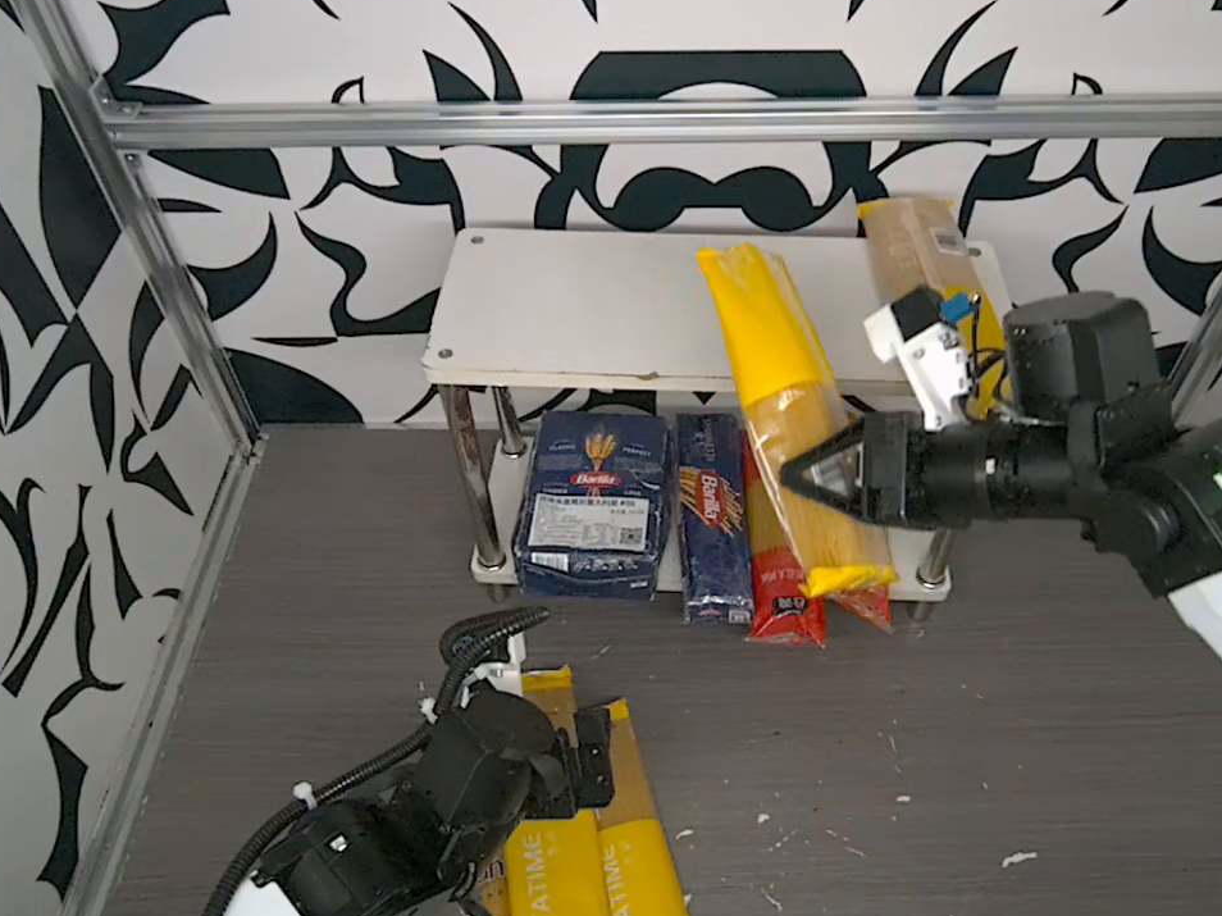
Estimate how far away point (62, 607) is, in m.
0.919
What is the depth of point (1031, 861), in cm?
88.1
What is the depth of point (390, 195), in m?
1.038
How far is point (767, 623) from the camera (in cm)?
93.7
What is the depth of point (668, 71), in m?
0.936
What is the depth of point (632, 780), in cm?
91.5
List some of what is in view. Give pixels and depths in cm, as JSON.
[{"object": "dark blue Barilla pasta bag", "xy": [592, 483], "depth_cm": 99.6}]
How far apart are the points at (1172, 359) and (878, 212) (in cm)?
52.0
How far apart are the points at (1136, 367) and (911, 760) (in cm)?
54.7
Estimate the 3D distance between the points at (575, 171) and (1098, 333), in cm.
68.9
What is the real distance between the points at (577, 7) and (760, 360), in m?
0.444
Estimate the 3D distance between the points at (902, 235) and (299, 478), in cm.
78.6
